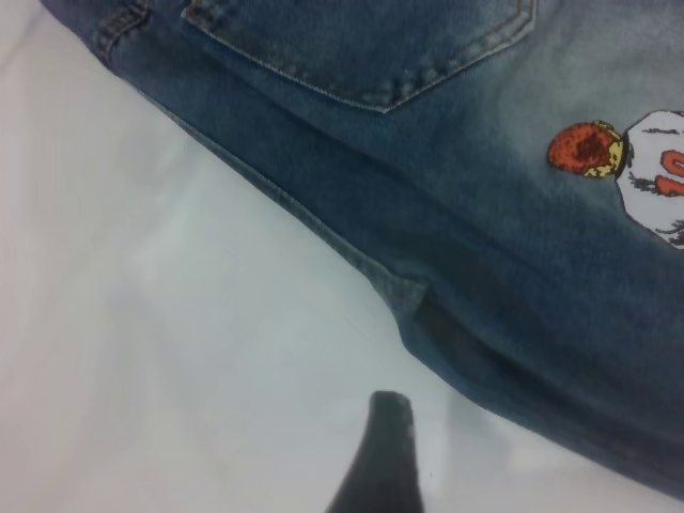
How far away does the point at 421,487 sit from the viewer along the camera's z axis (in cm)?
26.0
